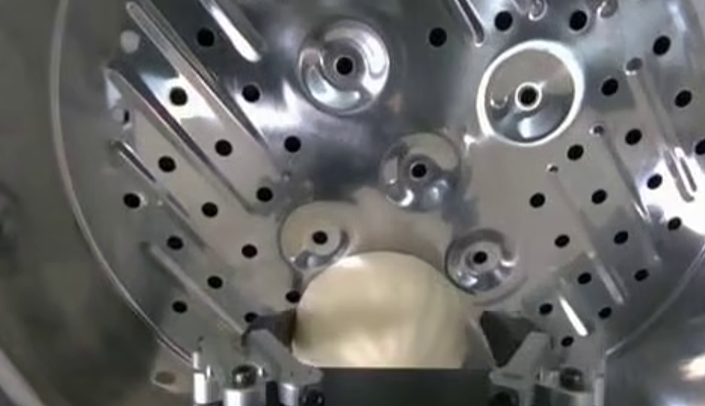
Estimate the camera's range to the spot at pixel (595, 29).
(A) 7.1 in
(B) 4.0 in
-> A
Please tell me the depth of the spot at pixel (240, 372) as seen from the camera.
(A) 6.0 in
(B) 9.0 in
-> A
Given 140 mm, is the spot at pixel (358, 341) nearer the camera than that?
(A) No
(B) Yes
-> A
